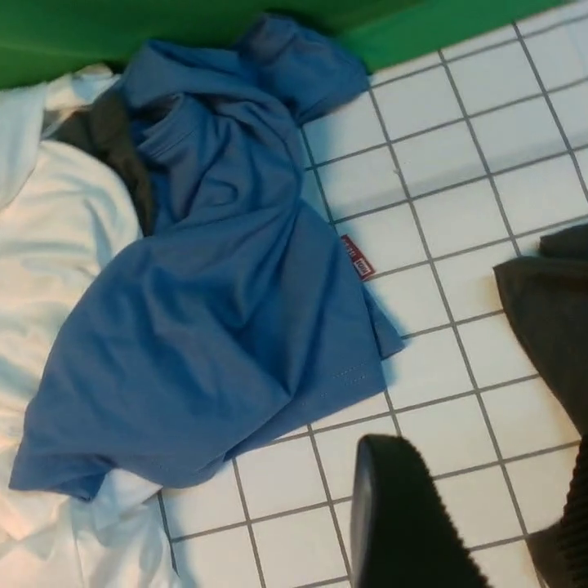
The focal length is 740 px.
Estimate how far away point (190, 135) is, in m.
0.426
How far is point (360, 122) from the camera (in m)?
0.461
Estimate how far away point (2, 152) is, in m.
0.430
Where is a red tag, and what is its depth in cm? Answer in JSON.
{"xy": [360, 262], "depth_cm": 44.0}
